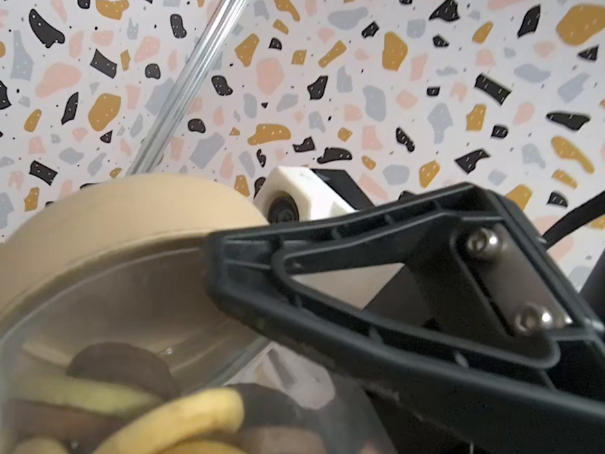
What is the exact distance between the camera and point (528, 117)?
2.353 ft

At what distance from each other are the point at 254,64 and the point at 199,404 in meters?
0.814

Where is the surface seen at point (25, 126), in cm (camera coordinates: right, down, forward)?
(-39.9, -13.4, 62.2)

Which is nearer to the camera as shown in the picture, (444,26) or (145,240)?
(145,240)

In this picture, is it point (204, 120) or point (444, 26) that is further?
point (204, 120)

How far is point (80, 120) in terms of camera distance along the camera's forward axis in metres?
0.691

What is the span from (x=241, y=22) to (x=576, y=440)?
0.864m

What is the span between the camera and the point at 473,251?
11.9 cm

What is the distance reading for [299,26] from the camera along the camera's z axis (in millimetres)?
825

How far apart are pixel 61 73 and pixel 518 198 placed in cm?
66.0

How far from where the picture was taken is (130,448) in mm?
70

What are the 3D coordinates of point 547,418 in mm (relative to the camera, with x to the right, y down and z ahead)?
(44, 33, 91)

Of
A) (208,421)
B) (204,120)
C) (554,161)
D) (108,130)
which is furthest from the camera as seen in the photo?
(204,120)

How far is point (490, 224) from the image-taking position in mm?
122

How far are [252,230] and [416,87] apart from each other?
2.354ft

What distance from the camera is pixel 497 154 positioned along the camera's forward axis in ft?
2.350

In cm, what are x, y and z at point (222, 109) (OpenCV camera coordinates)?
(-15.1, -19.3, 83.4)

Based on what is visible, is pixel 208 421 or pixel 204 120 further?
pixel 204 120

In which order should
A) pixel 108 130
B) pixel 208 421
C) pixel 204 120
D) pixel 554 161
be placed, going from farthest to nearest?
pixel 204 120
pixel 108 130
pixel 554 161
pixel 208 421

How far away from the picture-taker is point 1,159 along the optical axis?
611 mm

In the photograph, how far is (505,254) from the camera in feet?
0.383

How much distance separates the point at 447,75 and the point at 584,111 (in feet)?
0.597

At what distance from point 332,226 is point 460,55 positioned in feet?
2.370
